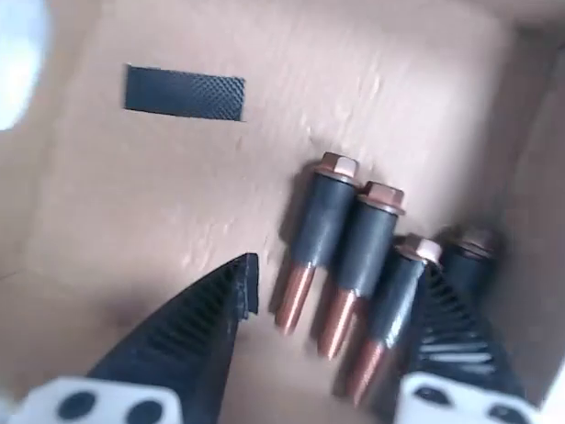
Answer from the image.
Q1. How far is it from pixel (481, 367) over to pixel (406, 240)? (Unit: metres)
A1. ~0.082 meters

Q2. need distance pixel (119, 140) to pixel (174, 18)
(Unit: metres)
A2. ~0.053 meters

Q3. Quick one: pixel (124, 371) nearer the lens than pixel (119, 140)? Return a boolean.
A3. true

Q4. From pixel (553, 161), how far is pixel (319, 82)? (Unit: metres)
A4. ~0.089 meters

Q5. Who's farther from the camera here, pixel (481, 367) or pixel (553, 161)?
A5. pixel (553, 161)

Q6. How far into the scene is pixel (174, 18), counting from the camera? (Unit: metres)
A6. ~0.163 meters

